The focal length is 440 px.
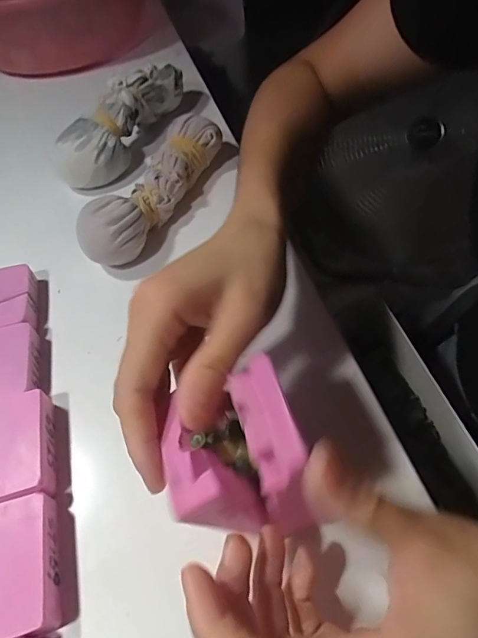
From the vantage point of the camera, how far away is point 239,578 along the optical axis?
0.530 feet

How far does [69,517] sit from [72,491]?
0.043 ft

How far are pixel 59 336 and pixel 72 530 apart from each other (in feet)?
0.420

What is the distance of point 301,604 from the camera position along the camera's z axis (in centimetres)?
17.7

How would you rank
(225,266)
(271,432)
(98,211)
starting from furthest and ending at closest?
(98,211) > (225,266) > (271,432)

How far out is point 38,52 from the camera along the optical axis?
476 millimetres

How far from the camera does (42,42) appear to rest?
18.32 inches

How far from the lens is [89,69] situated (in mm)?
511

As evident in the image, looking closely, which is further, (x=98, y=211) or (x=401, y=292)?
(x=401, y=292)

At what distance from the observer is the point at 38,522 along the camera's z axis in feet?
0.692

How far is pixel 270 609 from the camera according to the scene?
0.169 metres

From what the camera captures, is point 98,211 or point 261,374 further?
point 98,211

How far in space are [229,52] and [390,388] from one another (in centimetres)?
59.0

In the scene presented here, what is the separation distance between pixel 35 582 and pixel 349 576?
142 millimetres

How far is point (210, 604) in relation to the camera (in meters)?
0.145

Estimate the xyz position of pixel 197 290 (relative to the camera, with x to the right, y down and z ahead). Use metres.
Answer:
(-0.017, -0.012, 0.184)

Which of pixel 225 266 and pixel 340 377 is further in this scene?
pixel 340 377

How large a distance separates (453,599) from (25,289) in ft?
0.965

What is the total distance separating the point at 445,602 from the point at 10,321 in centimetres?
27.7

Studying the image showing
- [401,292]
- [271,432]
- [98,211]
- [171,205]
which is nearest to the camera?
[271,432]

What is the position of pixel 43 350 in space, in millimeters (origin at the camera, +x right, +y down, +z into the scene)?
(-131, 21, 294)

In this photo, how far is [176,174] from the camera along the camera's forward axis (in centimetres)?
34.4

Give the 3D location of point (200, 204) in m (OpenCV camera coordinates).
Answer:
(-0.032, -0.095, 0.367)
